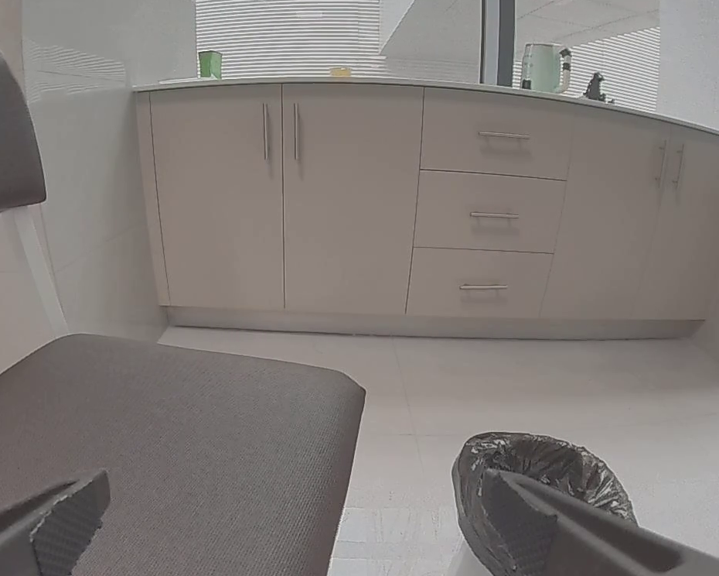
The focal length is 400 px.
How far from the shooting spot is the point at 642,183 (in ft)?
3.69

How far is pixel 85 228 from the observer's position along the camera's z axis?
756 millimetres

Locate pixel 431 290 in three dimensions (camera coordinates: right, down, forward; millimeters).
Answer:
(221, 9, 1232)

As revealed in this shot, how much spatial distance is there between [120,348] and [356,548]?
543 millimetres

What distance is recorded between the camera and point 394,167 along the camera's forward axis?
1075 millimetres

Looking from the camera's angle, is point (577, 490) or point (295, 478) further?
point (577, 490)

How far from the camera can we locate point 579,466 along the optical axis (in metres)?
0.56

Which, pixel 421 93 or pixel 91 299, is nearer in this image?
pixel 91 299

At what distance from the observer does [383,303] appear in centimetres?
124.1

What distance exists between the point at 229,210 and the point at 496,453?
2.972 ft

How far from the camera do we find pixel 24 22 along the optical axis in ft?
1.52

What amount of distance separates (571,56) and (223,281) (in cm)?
143.1

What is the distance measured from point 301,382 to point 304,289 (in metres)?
0.85

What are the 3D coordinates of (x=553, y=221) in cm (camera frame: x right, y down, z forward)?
(58.7, -19.5, 116.0)

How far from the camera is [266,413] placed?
12.48 inches

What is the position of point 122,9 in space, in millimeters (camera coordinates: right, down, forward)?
(-577, -720, 773)

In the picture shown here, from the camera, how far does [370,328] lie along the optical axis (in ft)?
4.33

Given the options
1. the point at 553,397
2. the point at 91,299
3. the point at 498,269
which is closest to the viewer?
the point at 91,299

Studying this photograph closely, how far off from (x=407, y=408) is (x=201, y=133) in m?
0.92

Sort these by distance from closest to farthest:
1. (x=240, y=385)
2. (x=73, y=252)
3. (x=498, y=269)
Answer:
(x=240, y=385)
(x=73, y=252)
(x=498, y=269)

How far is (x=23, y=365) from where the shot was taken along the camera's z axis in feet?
1.09

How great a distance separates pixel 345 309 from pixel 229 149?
58.5 centimetres

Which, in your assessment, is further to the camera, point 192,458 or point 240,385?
point 240,385
